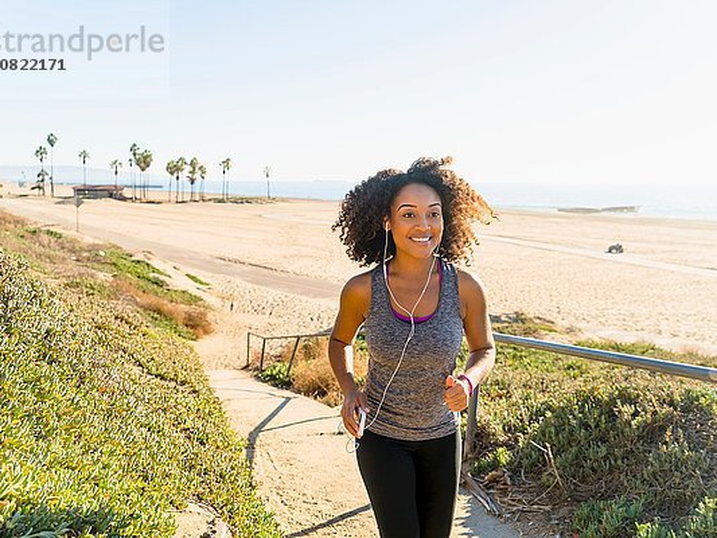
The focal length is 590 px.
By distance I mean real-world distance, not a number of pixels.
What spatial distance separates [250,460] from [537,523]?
217 cm

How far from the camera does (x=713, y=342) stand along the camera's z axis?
16477 millimetres

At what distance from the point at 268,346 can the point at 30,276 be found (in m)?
8.38

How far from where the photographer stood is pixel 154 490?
2396mm

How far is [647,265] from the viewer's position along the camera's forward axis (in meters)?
32.1

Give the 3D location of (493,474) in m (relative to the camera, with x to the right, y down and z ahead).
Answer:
(0.96, 1.46, 4.17)

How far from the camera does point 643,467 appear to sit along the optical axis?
3504mm

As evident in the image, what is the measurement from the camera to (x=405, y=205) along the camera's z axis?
260 cm

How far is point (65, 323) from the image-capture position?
369cm

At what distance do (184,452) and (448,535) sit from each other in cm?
147

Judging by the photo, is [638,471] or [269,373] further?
[269,373]

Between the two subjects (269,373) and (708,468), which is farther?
(269,373)

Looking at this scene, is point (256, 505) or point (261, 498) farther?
point (261, 498)

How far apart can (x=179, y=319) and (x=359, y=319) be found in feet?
38.4

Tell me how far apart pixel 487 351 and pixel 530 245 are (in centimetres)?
4003

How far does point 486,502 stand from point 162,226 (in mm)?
48382

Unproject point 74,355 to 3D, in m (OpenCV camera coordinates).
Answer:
(-1.58, 0.48, 3.30)

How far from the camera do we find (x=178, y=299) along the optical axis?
54.1 feet

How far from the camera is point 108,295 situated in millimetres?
9345

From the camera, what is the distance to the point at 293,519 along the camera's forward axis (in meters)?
3.78

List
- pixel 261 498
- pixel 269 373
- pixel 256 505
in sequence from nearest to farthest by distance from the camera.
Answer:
pixel 256 505, pixel 261 498, pixel 269 373

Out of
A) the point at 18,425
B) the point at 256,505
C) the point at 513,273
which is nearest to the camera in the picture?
the point at 18,425

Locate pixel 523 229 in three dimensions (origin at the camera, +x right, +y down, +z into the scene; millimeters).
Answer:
(15382, -3690, 54270)
